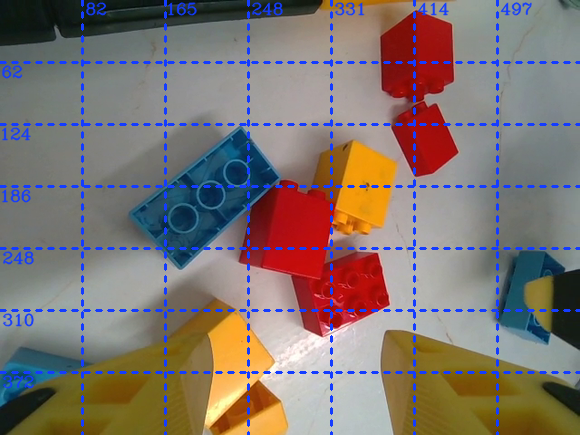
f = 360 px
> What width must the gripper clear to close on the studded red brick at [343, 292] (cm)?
4 cm
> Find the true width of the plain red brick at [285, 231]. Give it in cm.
4 cm
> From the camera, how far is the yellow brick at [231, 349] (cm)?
15 cm
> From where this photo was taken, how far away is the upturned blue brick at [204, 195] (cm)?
16 cm
